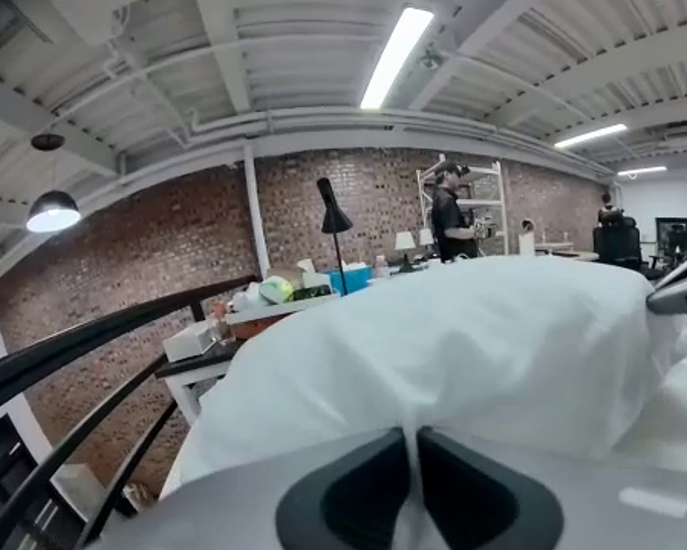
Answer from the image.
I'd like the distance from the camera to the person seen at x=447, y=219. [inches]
Roughly 66.2 inches.
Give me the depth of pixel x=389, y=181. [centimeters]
Roughly 305.4 centimeters.
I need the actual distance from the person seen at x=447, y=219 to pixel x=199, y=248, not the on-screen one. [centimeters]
Roughly 276.0 centimeters.
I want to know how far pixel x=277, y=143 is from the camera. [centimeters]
Roughly 281.0 centimeters.
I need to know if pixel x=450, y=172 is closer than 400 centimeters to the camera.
Yes.
